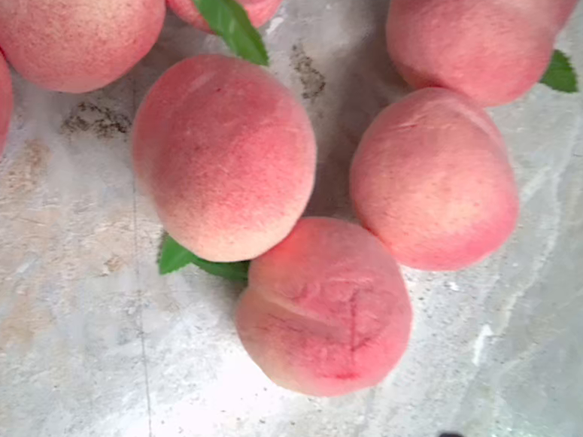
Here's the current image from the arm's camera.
point x=335, y=3 z-depth: 27.2 centimeters
line length point x=83, y=380 to point x=286, y=393: 10.5 centimeters
point x=384, y=164 camera distance: 23.6 centimeters
viewer distance to point x=274, y=156: 19.1 centimeters
point x=269, y=195 distance to camera: 19.5 centimeters
point x=286, y=393 distance from lens: 28.0 centimeters
